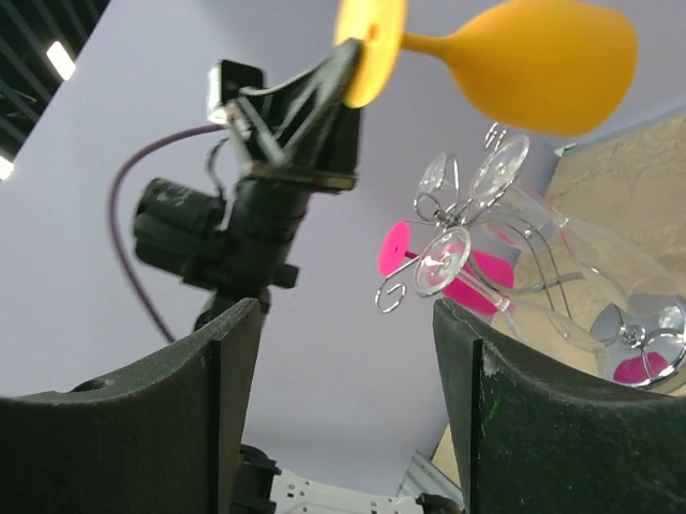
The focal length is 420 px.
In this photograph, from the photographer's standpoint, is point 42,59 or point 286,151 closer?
point 286,151

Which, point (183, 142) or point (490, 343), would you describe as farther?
point (183, 142)

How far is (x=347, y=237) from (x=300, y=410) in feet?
1.133

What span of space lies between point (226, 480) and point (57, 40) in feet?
10.817

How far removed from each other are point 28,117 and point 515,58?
3.344 metres

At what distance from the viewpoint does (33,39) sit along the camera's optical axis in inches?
93.69

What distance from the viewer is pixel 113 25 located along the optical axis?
2.451 feet

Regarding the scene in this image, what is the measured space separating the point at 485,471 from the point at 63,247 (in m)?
0.815

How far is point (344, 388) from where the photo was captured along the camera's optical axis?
2.693 feet

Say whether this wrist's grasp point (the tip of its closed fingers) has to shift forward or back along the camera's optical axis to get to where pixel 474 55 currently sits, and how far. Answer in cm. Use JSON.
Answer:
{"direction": "forward", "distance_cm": 8.2}

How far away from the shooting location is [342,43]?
0.775 ft

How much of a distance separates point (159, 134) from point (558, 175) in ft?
2.652

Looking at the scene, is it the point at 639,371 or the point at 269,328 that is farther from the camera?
the point at 269,328

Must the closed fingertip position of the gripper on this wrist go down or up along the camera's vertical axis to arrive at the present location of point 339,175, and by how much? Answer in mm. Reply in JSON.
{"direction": "up", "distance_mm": 75}

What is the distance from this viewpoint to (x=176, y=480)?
7.8 cm

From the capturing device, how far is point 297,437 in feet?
2.613

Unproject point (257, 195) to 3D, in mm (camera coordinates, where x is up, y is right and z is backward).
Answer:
(48, -66, -303)

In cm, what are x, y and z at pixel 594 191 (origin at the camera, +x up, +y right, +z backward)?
(13.3, 45.3, -77.4)

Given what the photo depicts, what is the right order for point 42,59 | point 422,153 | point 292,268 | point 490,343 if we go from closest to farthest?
point 490,343 < point 292,268 < point 422,153 < point 42,59

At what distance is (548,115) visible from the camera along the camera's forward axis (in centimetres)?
24.8

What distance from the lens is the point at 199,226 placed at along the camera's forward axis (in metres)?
0.323

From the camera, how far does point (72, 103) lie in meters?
0.727

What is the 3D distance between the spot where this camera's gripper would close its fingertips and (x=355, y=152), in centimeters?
15.5

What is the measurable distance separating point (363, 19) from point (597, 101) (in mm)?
140

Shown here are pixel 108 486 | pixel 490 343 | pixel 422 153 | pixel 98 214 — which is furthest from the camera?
pixel 422 153

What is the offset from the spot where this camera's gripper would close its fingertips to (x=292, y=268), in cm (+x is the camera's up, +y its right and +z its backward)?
(1.1, -5.1, -23.0)

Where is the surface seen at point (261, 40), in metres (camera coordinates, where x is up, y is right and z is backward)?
(0.431, -0.172, -0.808)
